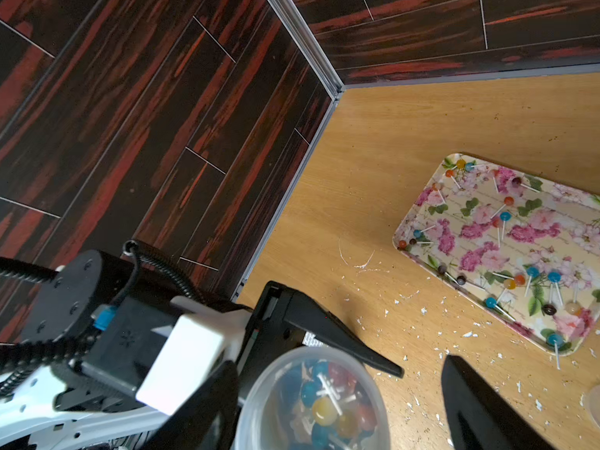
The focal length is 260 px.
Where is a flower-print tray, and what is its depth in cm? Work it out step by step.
Location: (567, 228)
Edge pixels: (481, 307), (559, 184)
Apparent size = √((559 - 481)² + (307 - 184)²) = 146 px
Actual size ≈ 21.3 cm
Distance = focal length × actual size / apparent size = 260 × 21.3 / 146 = 37.9 cm
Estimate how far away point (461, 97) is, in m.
0.57
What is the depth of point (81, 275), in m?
0.16
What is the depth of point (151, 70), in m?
0.52
